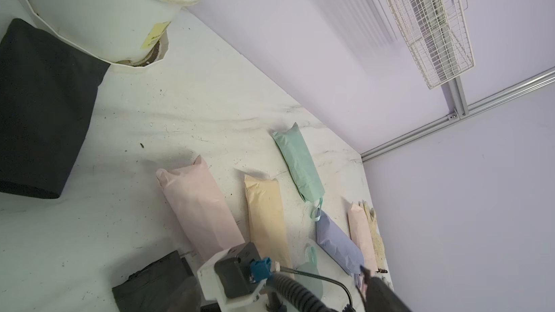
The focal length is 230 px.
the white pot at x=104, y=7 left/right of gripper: Left.
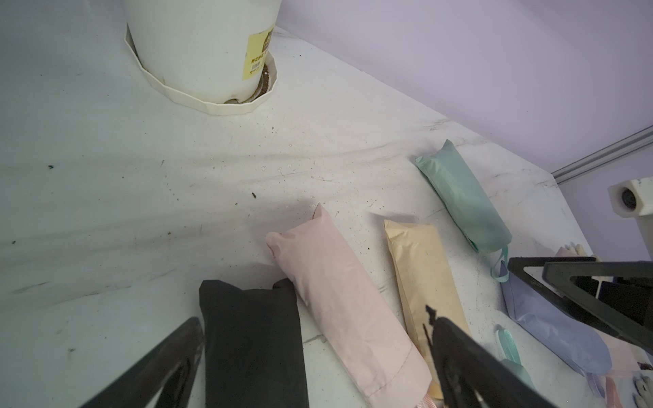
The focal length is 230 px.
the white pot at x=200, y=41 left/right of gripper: Left.
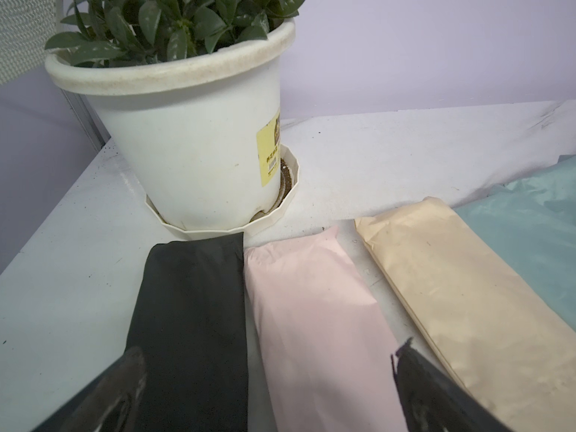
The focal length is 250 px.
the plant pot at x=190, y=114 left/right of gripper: Left.
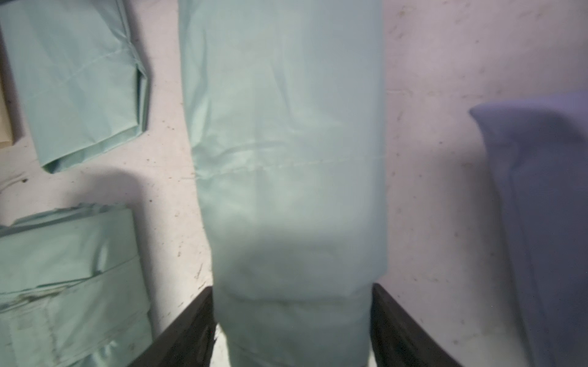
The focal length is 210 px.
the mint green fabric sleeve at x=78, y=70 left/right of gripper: Left.
